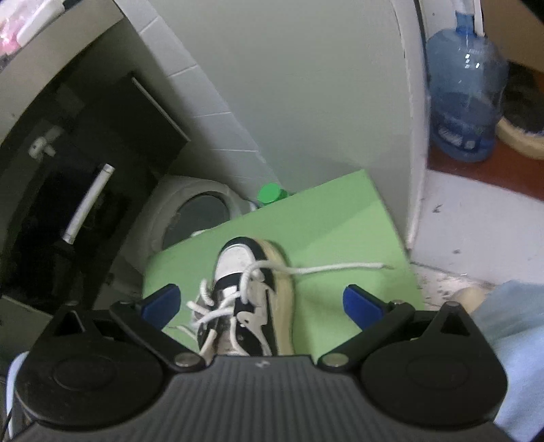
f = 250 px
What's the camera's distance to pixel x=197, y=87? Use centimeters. ~35.9 centimeters
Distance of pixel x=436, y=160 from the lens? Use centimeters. ~63.9 centimeters
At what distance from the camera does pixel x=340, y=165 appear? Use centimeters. ~38.4 centimeters
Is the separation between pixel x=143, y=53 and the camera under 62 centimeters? yes
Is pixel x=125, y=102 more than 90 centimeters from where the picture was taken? no
